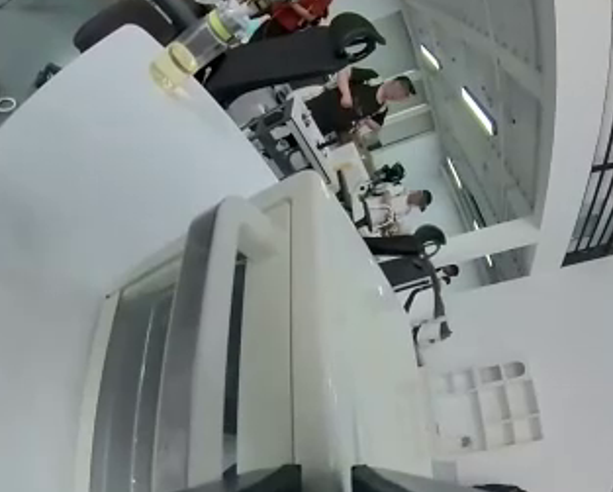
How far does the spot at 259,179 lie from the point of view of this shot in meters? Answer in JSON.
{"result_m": 0.72}
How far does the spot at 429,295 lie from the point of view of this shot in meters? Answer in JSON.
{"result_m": 2.63}
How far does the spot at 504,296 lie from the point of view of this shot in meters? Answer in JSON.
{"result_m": 3.29}
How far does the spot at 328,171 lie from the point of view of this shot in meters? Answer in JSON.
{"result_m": 2.50}
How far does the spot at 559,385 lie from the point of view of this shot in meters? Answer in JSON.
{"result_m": 2.32}
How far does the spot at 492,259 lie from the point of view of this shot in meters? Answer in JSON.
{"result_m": 5.35}
